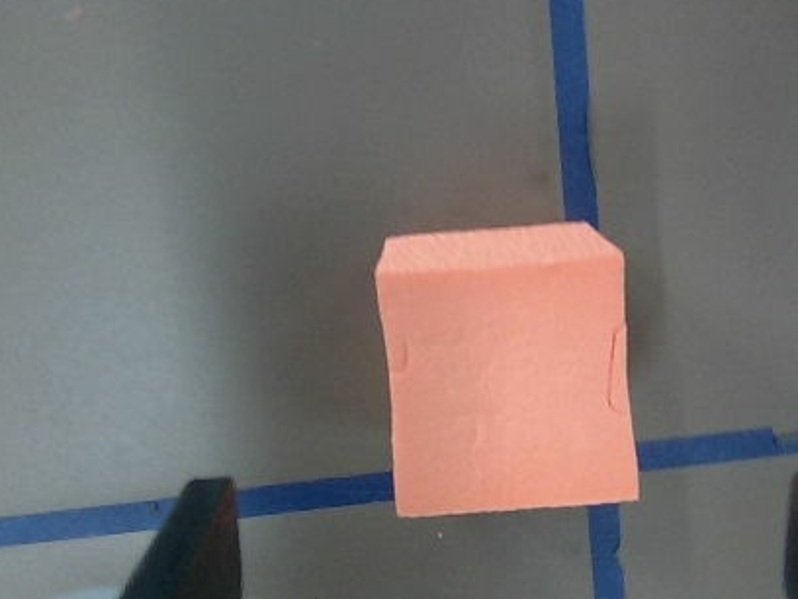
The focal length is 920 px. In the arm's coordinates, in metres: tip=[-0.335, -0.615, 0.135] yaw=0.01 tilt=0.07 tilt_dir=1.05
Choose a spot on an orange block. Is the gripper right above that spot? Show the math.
Orange block: at (499, 318)
Spot straight below the gripper: (487, 395)
Offset right in the picture ≈ 0.003 m
Offset up in the picture ≈ 0.020 m
Picture right, in the arm's axes = (cos(yaw), sin(yaw)) = (cos(0.01), sin(0.01)) = (1.000, 0.010)
Picture up, in the arm's axes = (-sin(yaw), cos(yaw)) = (-0.010, 1.000)
Move = offset right * picture right + offset up * picture up = 0.003 * (1.000, 0.010) + 0.020 * (-0.010, 1.000) = (0.003, 0.020) m
Target = tip + move = (-0.335, -0.615) + (0.003, 0.020) = (-0.332, -0.595) m
Distance to move = sqrt(0.003^2 + 0.020^2) = 0.02022 m
Lined up (within 0.02 m)? 0.02022 >= 0.02, so no
